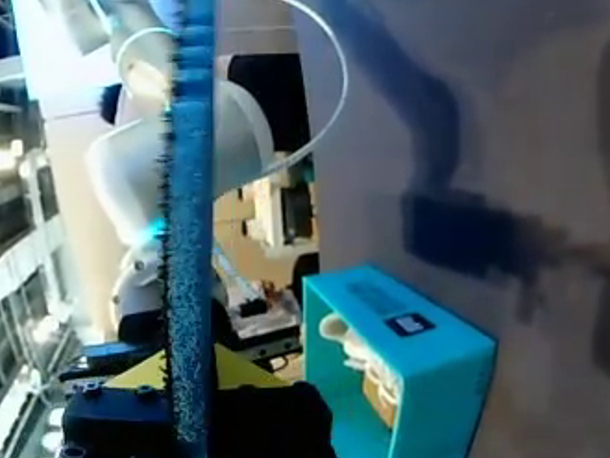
Q: What's the range from the camera to the insole located at (193, 209) (cm)? A rough figure will do. Just the number.
A: 7
Q: What's the range from the camera to the point at (403, 102) (cm)? A rough figure will do. Just the number.
A: 57
Q: What's the range from the camera to the point at (150, 401) (cm)? A rough figure will do. Just the number.
A: 8
Q: What's the range from the camera to the point at (315, 292) (cm)? A rough figure will do. Just the number.
A: 73
Q: What's the range from the camera to the point at (4, 392) (cm)? A rough figure will do. Just the number.
A: 443
Q: What's the range from the camera to the point at (102, 298) (cm)? A rough figure will do. Just the number.
A: 243
Q: Based on this photo, what's the distance between the insole located at (193, 209) and the point at (315, 292) (cm)? A rough figure will do. Just the number.
A: 67
Q: Which of these is closer to the viewer: the point at (71, 137) or the point at (466, 342)?
A: point at (466, 342)
